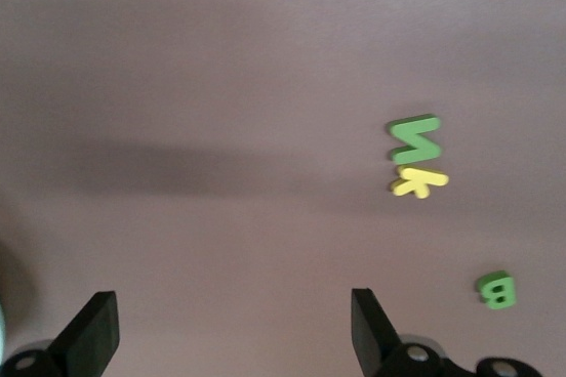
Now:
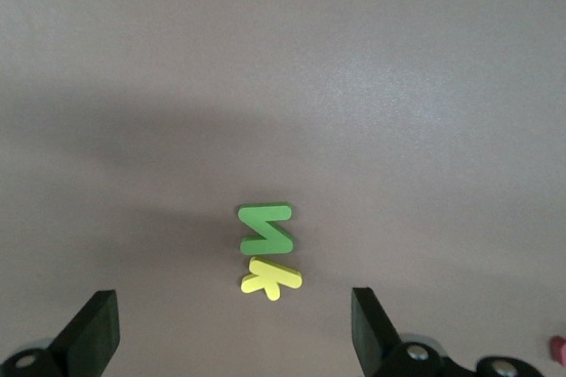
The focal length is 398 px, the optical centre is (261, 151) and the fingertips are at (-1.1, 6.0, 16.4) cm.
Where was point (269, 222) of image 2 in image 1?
[419, 134]
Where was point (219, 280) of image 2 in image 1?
[372, 188]
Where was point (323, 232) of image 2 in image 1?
[467, 135]
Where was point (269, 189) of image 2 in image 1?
[416, 102]
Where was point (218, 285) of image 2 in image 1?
[372, 192]
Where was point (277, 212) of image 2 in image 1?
[426, 124]
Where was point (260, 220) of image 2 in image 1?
[411, 133]
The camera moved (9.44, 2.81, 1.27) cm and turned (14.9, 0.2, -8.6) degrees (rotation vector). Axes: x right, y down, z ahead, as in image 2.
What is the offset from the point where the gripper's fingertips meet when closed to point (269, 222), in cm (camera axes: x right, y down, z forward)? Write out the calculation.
Match in image 1: (419, 134)
Lens distortion: small
Corrected for the turn = (419, 134) rotated by (-14.9, -0.2, 8.6) degrees = (415, 263)
Disparity in x = 415 - 269 = 146 px
Pixels from centre = 415 - 261 = 154 px
Depth = (focal length · move right - pixels from centre · move ahead) / disparity = (398 · 9.44 - 154 · 1.27) / 146 = (3757.12 - 195.58) / 146 = 3561.54 / 146 = 24.4 cm
Right of the camera = (x - centre x) · depth / focal length = (269 - 261) · 24.4 / 398 = 0.5 cm
Down from the camera = (y - centre y) · depth / focal length = (222 - 151) · 24.4 / 398 = 4.4 cm
Offset = (right, down, depth) - fingertips = (0.5, 4.4, 24.4) - (-1.1, 6.0, 16.4) = (1.6, -1.6, 8.0) cm
Would the fingertips close on that exact spot? no
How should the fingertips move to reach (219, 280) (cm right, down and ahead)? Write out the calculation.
Match in image 1: (372, 188)
Lens distortion: small
Corrected for the turn = (372, 188) rotated by (-14.9, -0.2, 8.6) degrees = (363, 315)
Disparity in x = 363 - 219 = 144 px
Pixels from centre = 363 - 261 = 102 px
Depth = (focal length · move right - pixels from centre · move ahead) / disparity = (398 · 9.44 - 102 · 1.27) / 144 = (3757.12 - 129.54) / 144 = 3627.58 / 144 = 25.2 cm
Right of the camera = (x - centre x) · depth / focal length = (219 - 261) · 25.2 / 398 = -2.7 cm
Down from the camera = (y - centre y) · depth / focal length = (280 - 151) · 25.2 / 398 = 8.2 cm
Offset = (right, down, depth) - fingertips = (-2.7, 8.2, 25.2) - (-1.1, 6.0, 16.4) = (-1.6, 2.2, 8.8) cm
Would the fingertips close on that exact spot? no
